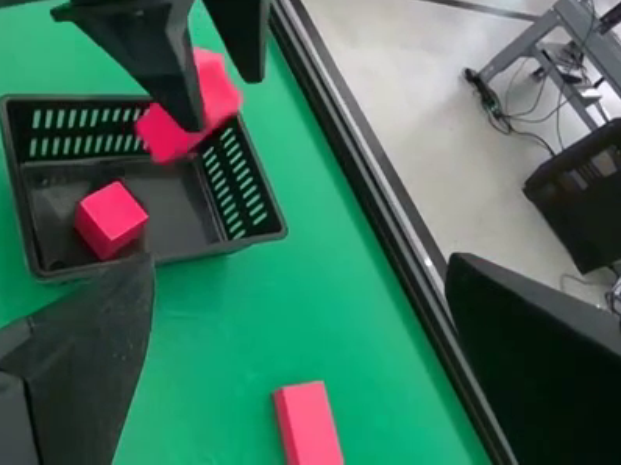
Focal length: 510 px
> What's the left/right, up/down, in/out move that gets the jaws onto the pink-red bar at (309, 439), in cm?
2.1 cm right, then 17.9 cm down, then 12.3 cm forward
> how far ahead of the gripper tips is the pink-red cube at (113, 217) along its axis
[cm]
16.6 cm
> My fingers vs the pink-red cube at (113, 217): how far apart, left to right, in cm?
9.0 cm left
